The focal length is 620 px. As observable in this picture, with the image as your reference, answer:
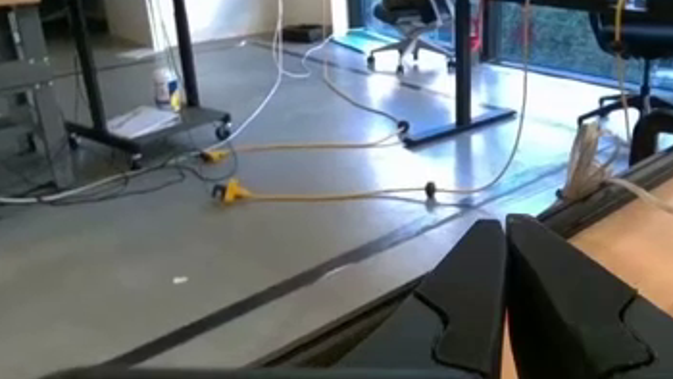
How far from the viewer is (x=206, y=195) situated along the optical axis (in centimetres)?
251.6

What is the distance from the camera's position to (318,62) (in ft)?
14.363

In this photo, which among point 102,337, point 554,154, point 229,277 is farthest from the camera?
point 554,154

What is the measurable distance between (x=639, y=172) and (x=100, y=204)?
225.8cm

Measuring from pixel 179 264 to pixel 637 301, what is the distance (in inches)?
81.30

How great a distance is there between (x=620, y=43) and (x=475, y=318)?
2.304 meters

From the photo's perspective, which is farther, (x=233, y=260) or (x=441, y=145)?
(x=441, y=145)

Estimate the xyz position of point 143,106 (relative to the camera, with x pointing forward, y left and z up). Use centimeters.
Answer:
(321.8, 93.5, 41.5)

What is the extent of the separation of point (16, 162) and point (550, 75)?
2813mm

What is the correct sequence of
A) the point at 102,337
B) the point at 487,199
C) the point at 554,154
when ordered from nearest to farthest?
the point at 102,337
the point at 487,199
the point at 554,154

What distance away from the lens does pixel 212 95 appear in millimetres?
3799

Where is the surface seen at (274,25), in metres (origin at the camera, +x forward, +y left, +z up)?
(5.109, 0.496, 1.335)

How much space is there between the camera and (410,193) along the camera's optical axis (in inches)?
93.69

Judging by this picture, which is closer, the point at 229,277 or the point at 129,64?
the point at 229,277

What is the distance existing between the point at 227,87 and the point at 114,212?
1.648 meters

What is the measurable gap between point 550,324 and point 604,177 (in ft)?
1.639

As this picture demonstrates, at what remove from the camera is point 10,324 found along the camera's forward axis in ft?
6.071

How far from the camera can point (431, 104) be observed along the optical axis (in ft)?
11.005

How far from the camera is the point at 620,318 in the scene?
6.5 cm

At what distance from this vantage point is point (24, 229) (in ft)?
7.751

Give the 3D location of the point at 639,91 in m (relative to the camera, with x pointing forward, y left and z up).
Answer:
(2.993, -1.561, 0.501)

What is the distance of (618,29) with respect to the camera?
1.930 metres

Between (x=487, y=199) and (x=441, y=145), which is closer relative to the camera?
(x=487, y=199)
